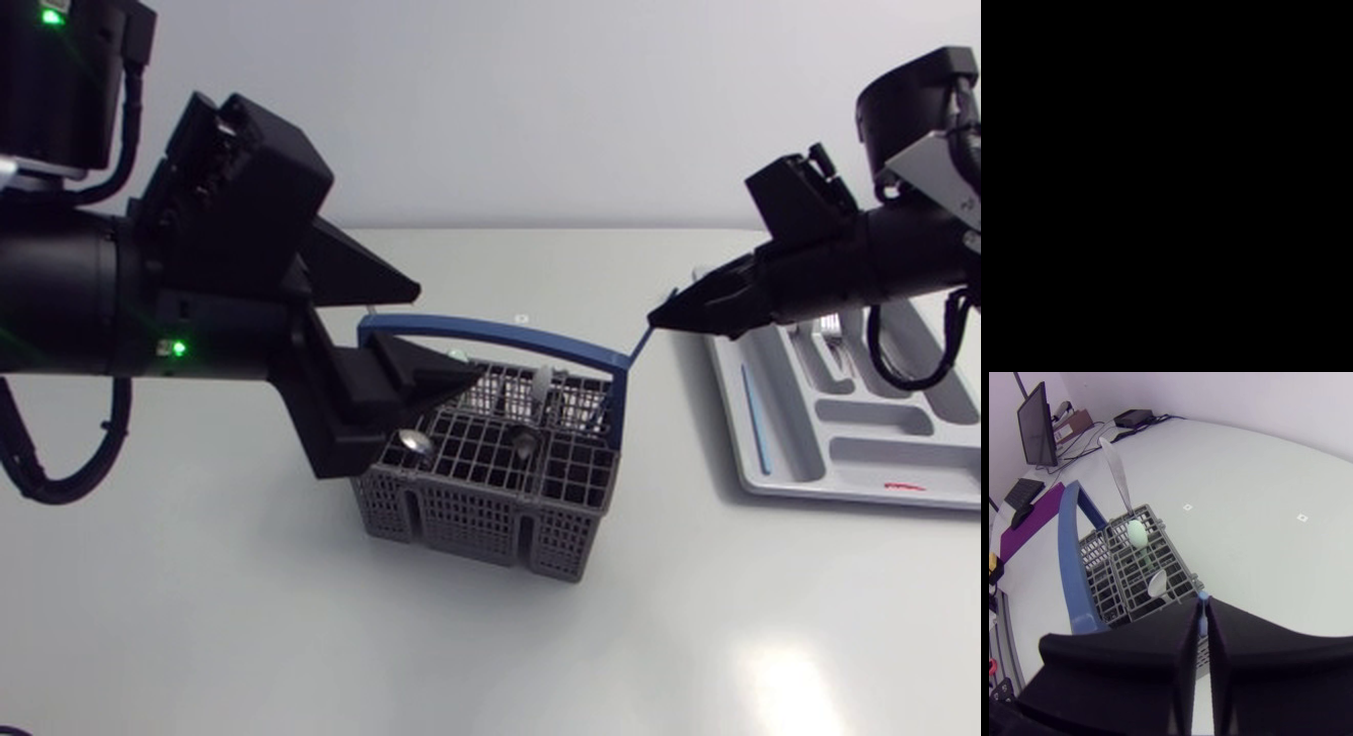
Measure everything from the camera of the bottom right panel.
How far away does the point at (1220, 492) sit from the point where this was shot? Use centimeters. I'd say 48 cm.
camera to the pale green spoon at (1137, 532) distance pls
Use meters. I'd estimate 0.26 m.
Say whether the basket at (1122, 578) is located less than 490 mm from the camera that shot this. Yes.
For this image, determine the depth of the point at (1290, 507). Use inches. Depth: 15 in.
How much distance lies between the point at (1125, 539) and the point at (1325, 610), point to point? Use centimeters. About 29 cm apart.
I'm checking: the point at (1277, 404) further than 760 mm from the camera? No.
